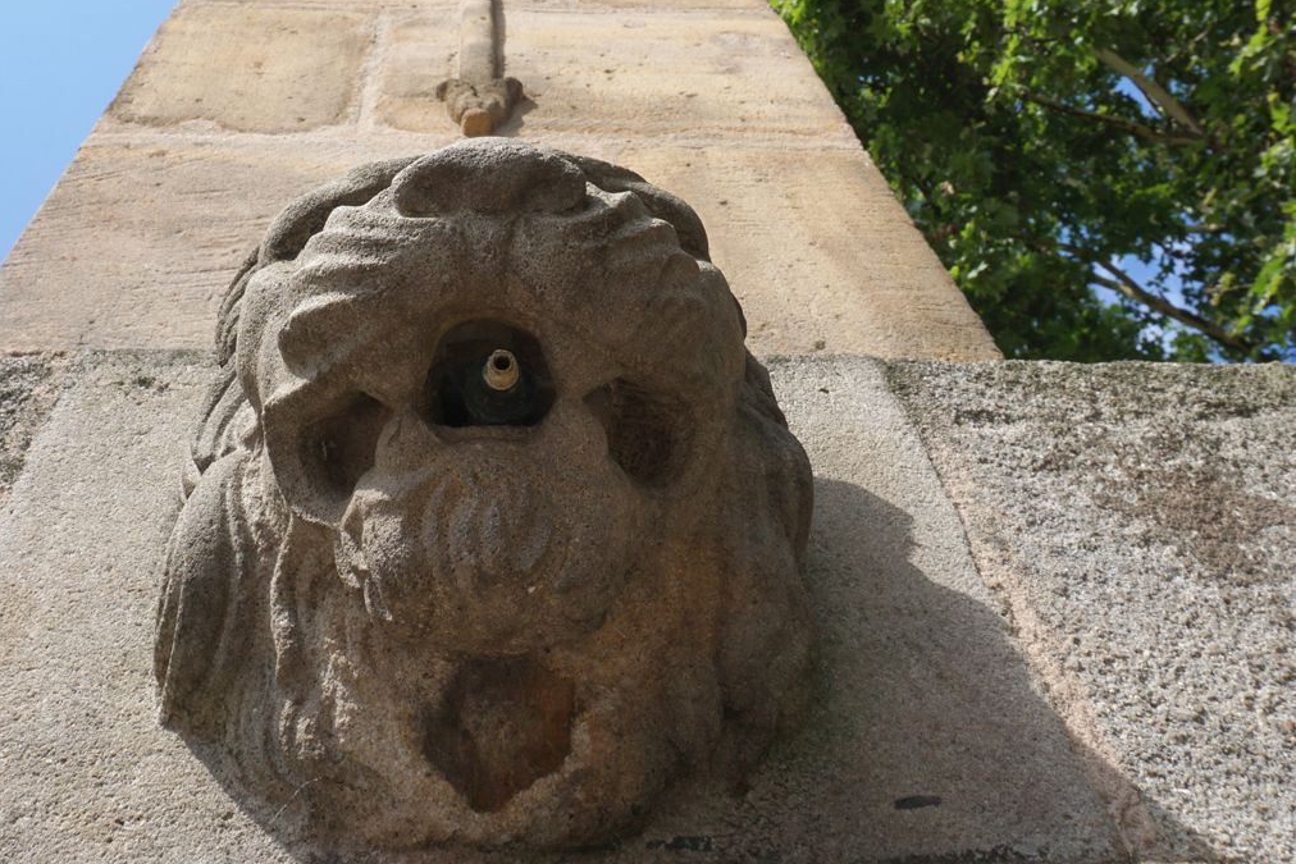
- Tell me whether pixel column 1005, row 403 is closer to the camera than pixel column 331, row 280. Answer yes or no.
- No
- Distance of the stone lion head sculpture from the lens? No need to be exact. Answer in a sentence.
- Seen from the camera, the stone lion head sculpture lies at a depth of 101 centimeters.
- Which of these two is further from the camera: pixel column 10, row 542, pixel column 505, row 278? Answer in a sentence.
- In terms of distance to the camera, between pixel column 10, row 542 and pixel column 505, row 278 the larger belongs to pixel column 10, row 542.
- Say how far pixel column 1005, row 403 is from the stone lion head sculpture located at column 483, row 511. No need to be exact. Answer in a sentence.
- The distance of pixel column 1005, row 403 from the stone lion head sculpture located at column 483, row 511 is about 52 centimeters.
